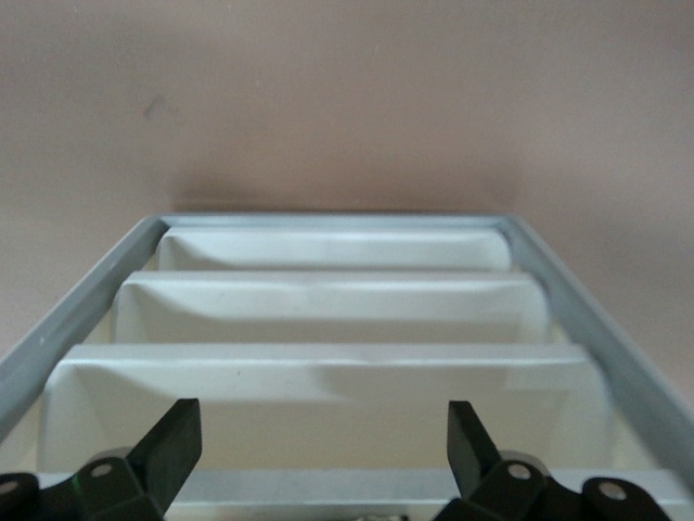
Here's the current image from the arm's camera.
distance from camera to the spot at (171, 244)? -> Looks like 0.302 m.
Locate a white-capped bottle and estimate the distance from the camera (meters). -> I can't tell, because I don't see any white-capped bottle.
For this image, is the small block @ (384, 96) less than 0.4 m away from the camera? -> I don't see the small block anywhere in the frame.
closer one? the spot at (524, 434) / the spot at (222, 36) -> Should be the spot at (524, 434).
